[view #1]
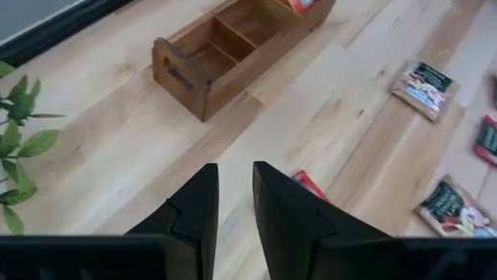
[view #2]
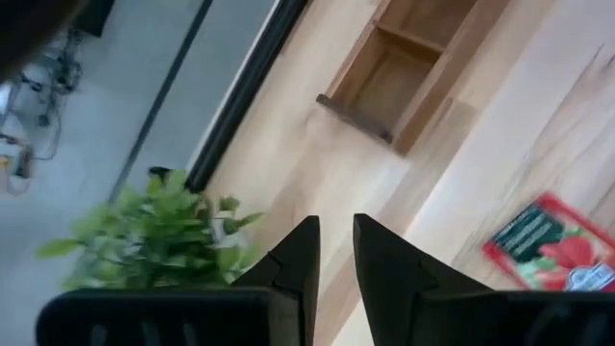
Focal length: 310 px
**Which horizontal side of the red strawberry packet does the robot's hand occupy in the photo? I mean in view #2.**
left

